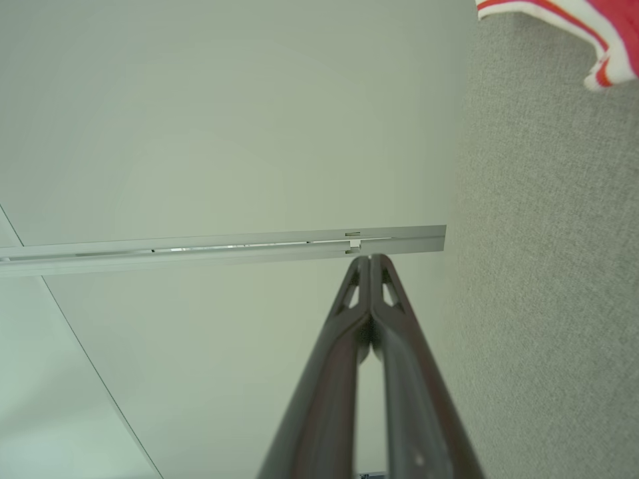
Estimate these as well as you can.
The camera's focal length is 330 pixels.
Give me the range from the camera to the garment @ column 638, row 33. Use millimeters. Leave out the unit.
92
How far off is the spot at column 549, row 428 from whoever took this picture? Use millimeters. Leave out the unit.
190
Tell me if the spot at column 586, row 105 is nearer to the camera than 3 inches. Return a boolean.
false
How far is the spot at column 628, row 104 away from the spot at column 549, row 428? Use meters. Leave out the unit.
0.191
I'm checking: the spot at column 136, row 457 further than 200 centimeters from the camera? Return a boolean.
false
